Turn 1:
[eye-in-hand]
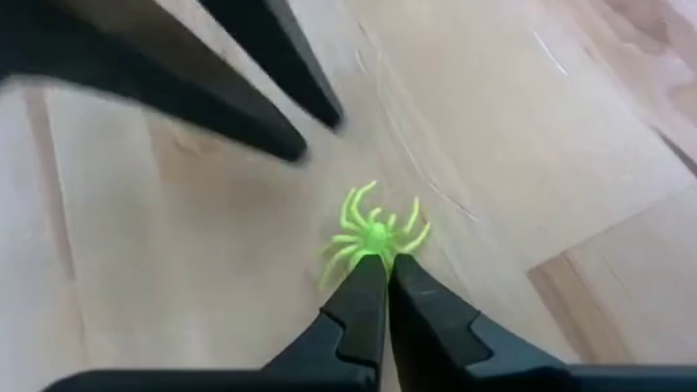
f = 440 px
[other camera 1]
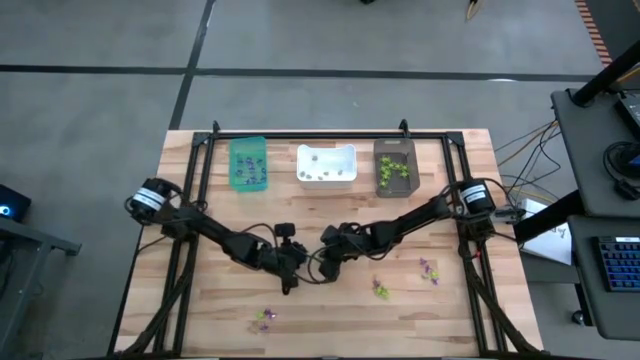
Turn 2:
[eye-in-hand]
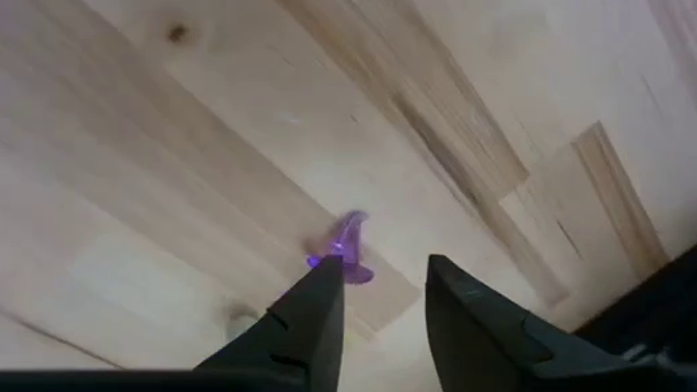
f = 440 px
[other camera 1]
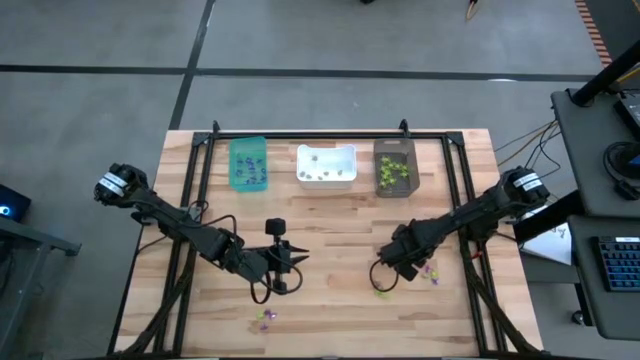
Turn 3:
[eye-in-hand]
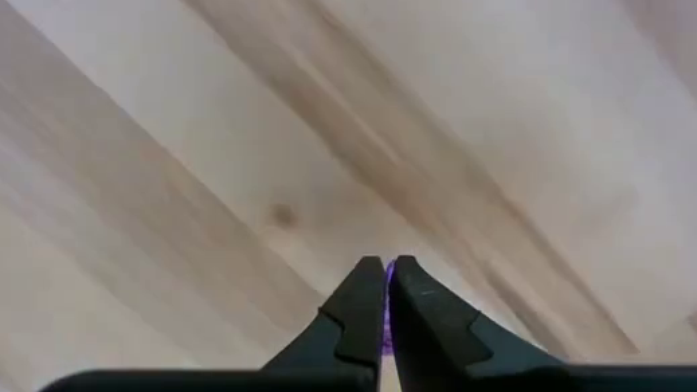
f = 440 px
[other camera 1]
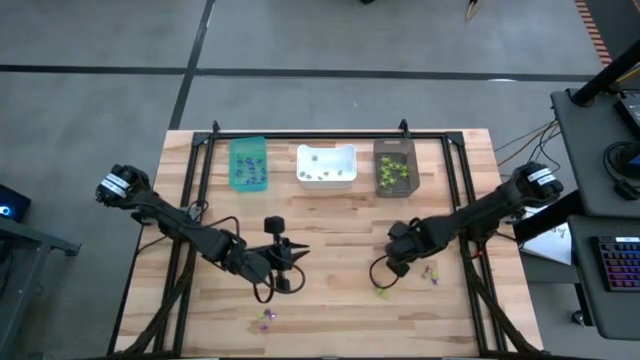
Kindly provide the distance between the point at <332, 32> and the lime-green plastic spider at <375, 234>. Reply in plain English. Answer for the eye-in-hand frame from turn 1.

Measured point to point, the point at <332, 32> and the lime-green plastic spider at <375, 234> are 2.9 inches apart.

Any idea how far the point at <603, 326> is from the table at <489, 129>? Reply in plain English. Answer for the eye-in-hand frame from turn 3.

The straight-line distance between the point at <603, 326> and the table at <489, 129> is 2.9 inches.

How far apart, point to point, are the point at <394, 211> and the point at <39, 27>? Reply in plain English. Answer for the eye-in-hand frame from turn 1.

The vector from the point at <394, 211> to the point at <39, 27> has a length of 3.5 inches.

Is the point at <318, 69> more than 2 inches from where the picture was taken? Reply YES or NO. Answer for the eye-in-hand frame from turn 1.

YES.

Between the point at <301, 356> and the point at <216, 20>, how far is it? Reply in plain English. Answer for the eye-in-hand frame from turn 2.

Straight-line distance, the point at <216, 20> to the point at <301, 356>: 3.4 inches.

